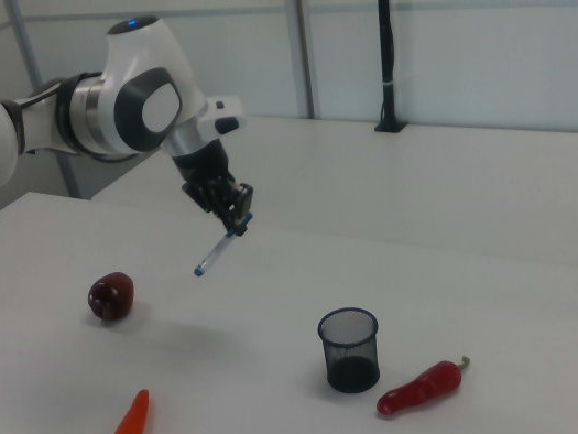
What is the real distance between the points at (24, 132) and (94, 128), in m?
0.08
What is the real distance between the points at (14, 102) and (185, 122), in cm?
21.2
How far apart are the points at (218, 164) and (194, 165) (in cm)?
3.6
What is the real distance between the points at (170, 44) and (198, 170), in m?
0.18
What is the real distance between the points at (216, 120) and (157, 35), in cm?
13.5
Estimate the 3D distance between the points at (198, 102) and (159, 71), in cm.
8.4
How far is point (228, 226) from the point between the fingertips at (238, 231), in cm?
2.0
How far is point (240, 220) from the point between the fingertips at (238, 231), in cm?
3.2
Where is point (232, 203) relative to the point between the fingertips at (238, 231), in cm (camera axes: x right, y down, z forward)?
-0.4, -4.1, -5.1
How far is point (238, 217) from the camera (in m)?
1.02
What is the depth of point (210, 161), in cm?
95.1
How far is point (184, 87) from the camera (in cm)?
87.9
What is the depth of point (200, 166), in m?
0.95
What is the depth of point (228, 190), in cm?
98.6
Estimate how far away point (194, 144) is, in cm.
92.0
